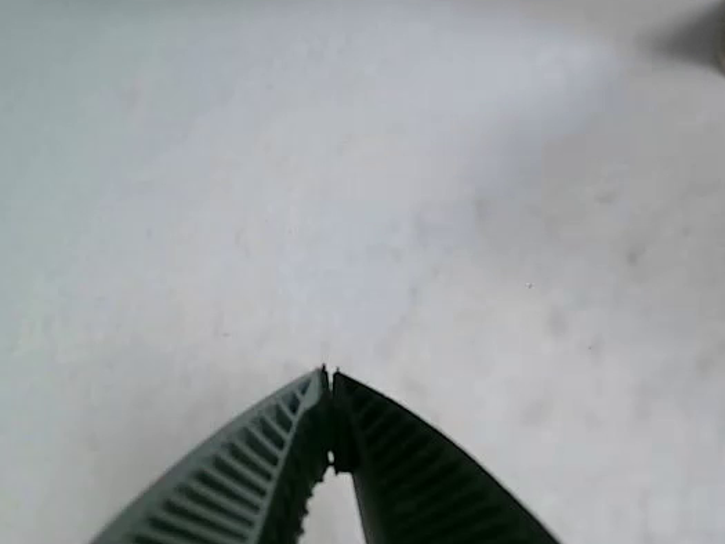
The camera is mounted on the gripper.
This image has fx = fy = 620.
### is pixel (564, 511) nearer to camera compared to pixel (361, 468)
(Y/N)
N.

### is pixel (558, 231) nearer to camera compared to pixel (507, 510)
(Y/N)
N.

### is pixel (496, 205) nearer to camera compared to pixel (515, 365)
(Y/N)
N.

